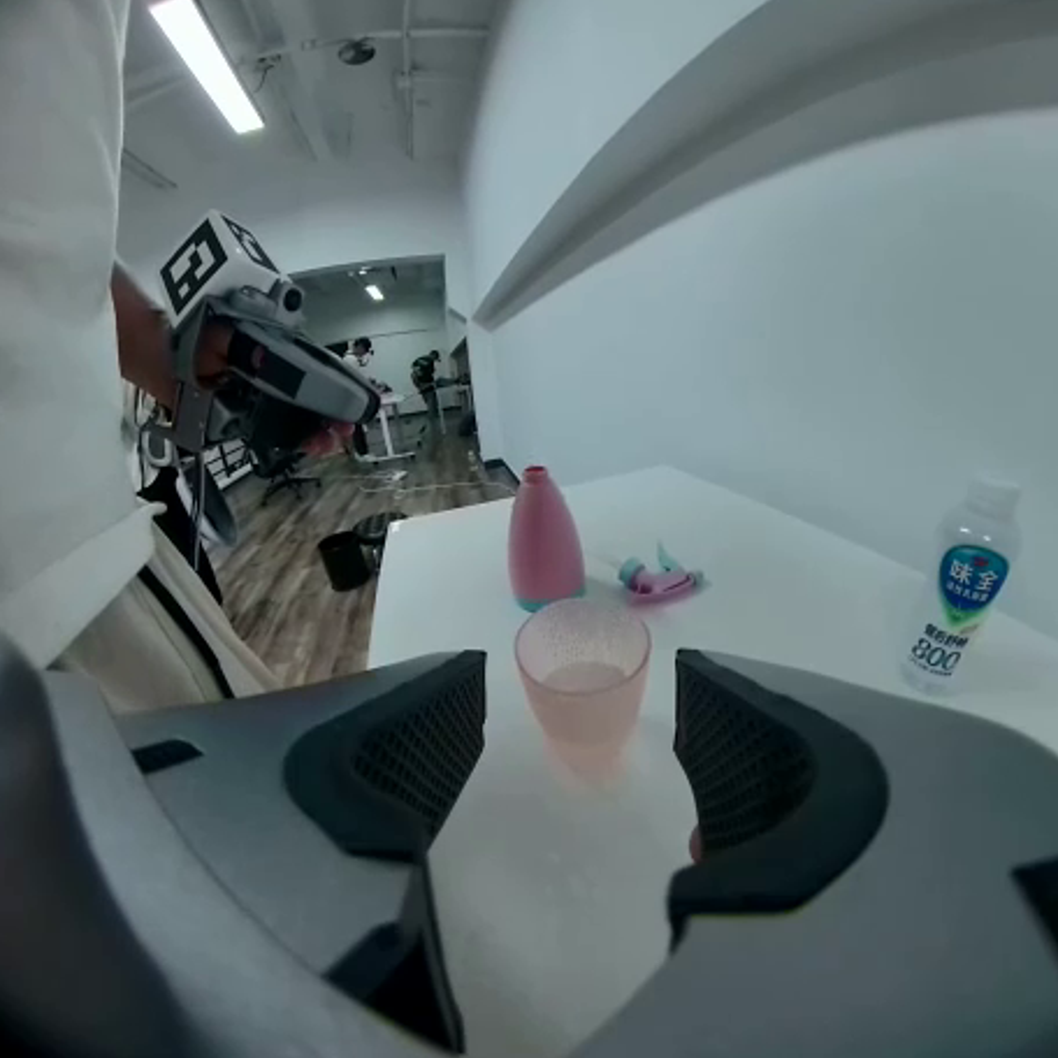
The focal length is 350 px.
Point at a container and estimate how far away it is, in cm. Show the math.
Pixel: (541, 539)
Edges: (509, 538), (578, 538)
Span in pixels = 578 - 509 = 69 px
Real span ≈ 7.2 cm
Depth = focal length × real span / span in pixels = 350 × 7.2 / 69 = 36.5 cm
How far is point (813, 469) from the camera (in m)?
0.506
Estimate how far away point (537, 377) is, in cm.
192.9
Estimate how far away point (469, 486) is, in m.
3.184
